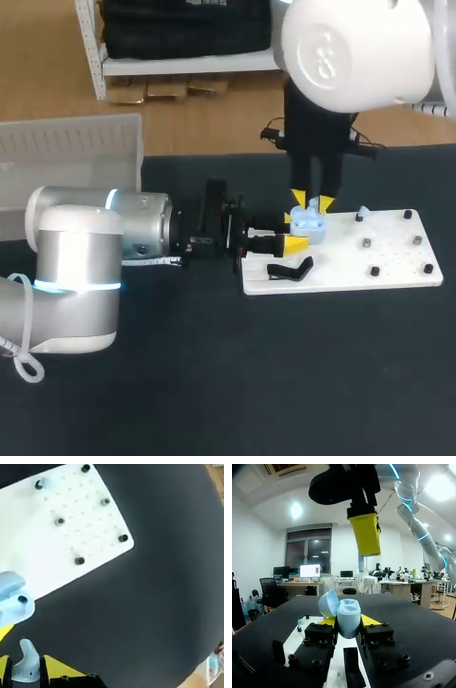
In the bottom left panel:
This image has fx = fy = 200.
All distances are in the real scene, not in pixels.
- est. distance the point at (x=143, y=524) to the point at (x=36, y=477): 7.4 inches
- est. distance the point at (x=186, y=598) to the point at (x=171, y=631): 2.8 inches
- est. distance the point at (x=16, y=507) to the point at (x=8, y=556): 2.7 inches
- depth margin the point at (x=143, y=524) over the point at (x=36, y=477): 3.5 inches
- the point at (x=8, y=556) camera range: 9.2 inches
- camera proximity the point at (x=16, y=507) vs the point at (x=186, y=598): the point at (x=16, y=507)
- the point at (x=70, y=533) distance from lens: 10.8 inches
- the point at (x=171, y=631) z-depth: 14.9 inches
